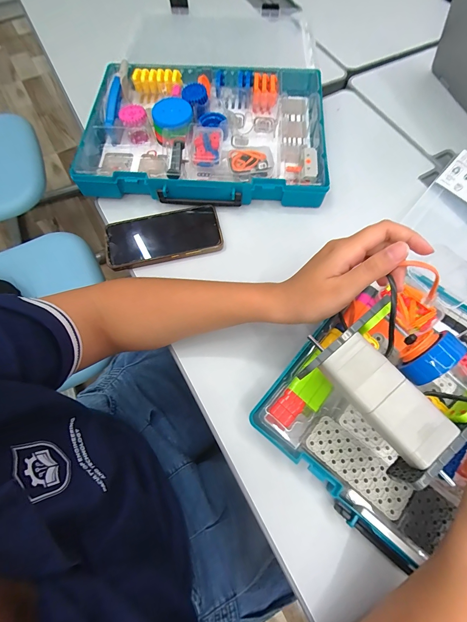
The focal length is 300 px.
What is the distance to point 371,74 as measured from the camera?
54.8cm

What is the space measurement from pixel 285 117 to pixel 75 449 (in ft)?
1.78

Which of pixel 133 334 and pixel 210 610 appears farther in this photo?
pixel 210 610

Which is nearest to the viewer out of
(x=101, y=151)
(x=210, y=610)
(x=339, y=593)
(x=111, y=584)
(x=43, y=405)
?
(x=111, y=584)

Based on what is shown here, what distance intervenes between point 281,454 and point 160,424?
21.9cm

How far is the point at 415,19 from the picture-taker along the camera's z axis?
1.12 m

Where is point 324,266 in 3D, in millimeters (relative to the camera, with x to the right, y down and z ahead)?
(81, -39, 263)

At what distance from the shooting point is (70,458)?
0.26m

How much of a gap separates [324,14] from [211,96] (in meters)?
0.95

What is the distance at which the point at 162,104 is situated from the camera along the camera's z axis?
459 mm

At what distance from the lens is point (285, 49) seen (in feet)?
2.29

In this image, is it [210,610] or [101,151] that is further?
[101,151]

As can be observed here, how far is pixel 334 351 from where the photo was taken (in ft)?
0.79

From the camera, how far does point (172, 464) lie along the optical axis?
0.43 m

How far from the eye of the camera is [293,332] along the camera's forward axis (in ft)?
1.21

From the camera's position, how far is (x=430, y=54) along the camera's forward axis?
547mm

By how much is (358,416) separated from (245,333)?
0.15 m

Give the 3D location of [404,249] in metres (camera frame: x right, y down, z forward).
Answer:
(0.135, -0.048, 0.235)

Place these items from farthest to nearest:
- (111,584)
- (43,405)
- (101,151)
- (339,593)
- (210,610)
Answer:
(101,151) → (210,610) → (339,593) → (43,405) → (111,584)

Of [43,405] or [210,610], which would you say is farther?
[210,610]

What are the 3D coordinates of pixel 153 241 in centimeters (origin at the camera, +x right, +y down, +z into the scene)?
(-11.2, -9.7, 41.7)

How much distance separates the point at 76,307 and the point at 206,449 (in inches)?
12.82

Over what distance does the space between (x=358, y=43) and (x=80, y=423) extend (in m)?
1.59
